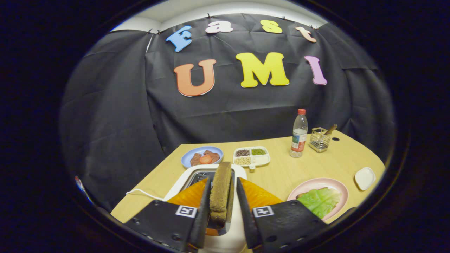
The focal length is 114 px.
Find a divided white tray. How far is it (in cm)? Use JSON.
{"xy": [262, 159], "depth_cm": 44.0}
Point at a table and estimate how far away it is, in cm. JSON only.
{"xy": [288, 168], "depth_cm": 36.7}
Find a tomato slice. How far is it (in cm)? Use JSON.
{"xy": [205, 158], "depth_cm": 48.7}
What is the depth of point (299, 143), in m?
0.399
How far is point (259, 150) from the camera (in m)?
0.527
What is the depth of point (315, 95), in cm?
66.9
